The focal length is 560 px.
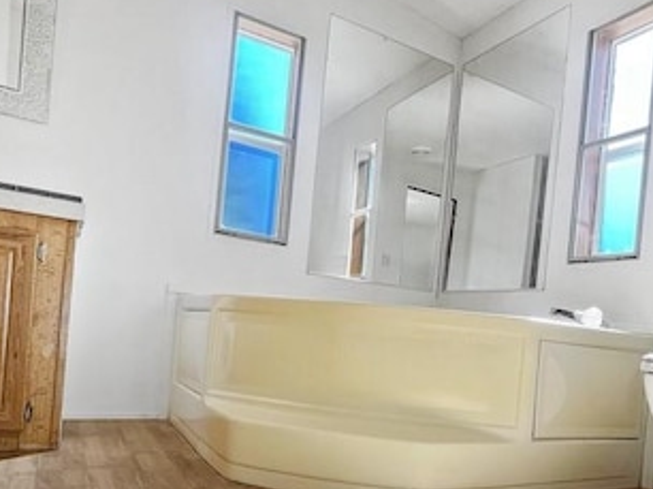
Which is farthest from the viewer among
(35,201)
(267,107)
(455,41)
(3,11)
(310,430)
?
(455,41)

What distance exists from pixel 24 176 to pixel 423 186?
192 cm

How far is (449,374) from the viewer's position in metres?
1.72

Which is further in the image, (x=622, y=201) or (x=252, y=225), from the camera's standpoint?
(x=252, y=225)

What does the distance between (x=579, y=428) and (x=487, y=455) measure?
0.43 m

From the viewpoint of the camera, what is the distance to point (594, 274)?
2310 mm

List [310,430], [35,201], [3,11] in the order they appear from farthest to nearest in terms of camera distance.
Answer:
[3,11], [35,201], [310,430]

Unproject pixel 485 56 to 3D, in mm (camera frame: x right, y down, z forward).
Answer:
(922, -1024, 3298)

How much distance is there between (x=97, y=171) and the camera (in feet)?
8.48

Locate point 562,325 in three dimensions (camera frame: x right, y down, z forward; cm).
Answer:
(79, 27, 175)

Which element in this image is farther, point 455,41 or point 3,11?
point 455,41

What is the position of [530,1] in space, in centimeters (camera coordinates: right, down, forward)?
(107, -122, 302)

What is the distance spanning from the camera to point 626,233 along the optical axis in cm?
224

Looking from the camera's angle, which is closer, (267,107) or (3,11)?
(3,11)

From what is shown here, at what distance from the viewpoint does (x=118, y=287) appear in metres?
2.56

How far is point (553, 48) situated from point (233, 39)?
1523 millimetres

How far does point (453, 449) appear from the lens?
1.52m

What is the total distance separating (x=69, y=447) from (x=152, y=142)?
133cm

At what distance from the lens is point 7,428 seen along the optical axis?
190cm

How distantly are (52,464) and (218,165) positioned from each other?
150 cm

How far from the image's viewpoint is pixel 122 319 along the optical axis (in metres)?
2.55

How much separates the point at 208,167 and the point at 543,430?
1889 millimetres

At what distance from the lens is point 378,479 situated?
1.50 meters
